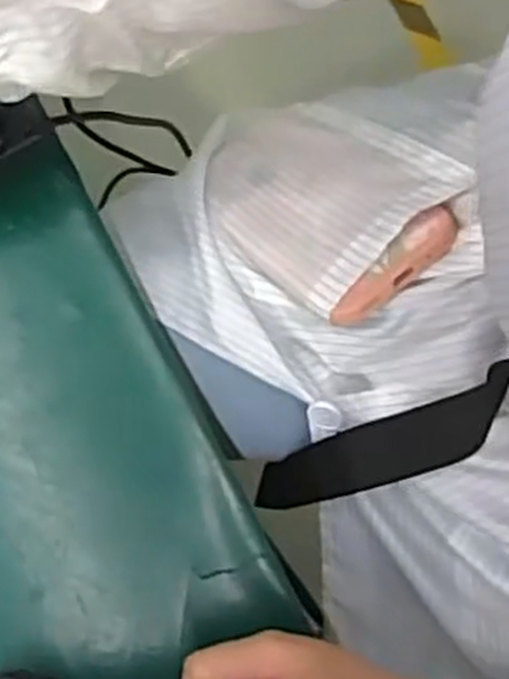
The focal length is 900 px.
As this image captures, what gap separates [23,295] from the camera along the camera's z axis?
461 mm

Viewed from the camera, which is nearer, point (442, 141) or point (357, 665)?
point (357, 665)

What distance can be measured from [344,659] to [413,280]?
0.181m

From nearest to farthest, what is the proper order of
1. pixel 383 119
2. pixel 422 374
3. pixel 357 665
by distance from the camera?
pixel 357 665
pixel 422 374
pixel 383 119

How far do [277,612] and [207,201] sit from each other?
23.5 centimetres

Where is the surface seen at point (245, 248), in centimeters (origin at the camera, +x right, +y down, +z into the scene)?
(-0.6, -5.0, 50.0)

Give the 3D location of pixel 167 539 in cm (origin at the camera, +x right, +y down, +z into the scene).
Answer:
(-4.5, 10.0, 44.8)

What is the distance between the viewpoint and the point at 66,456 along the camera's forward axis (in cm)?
44.9

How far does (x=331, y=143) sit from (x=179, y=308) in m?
0.125

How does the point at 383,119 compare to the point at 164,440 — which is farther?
the point at 383,119

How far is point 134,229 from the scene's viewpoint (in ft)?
1.797

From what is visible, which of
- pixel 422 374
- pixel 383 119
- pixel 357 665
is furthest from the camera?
pixel 383 119

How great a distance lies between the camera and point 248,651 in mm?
376

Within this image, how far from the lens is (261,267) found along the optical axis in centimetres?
49.5

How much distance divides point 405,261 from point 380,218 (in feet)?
0.087

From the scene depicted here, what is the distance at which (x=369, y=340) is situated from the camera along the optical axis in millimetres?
464

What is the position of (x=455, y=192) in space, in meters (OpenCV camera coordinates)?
(0.096, -0.072, 0.456)

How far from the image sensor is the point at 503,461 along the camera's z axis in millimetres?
431

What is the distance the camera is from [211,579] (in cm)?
44.5

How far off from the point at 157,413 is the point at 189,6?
0.200 meters

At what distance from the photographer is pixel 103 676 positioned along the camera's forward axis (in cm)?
44.1

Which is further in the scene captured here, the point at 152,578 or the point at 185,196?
the point at 185,196

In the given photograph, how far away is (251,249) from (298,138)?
0.261 ft
